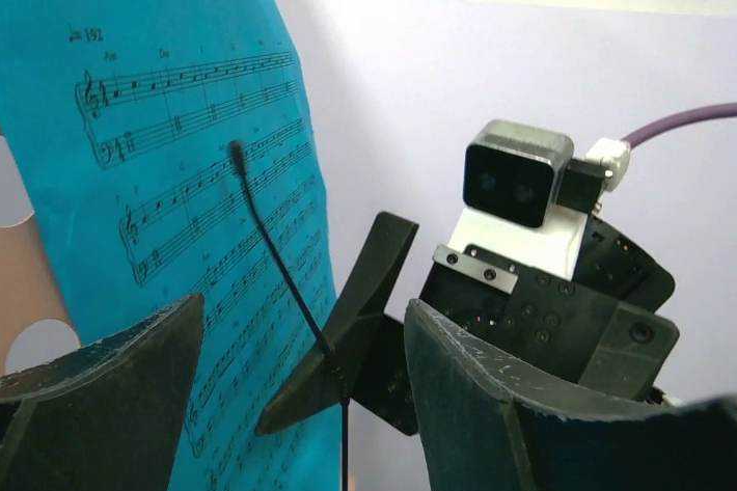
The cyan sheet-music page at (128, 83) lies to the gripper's left.
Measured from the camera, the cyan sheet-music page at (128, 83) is 0.123 m away.
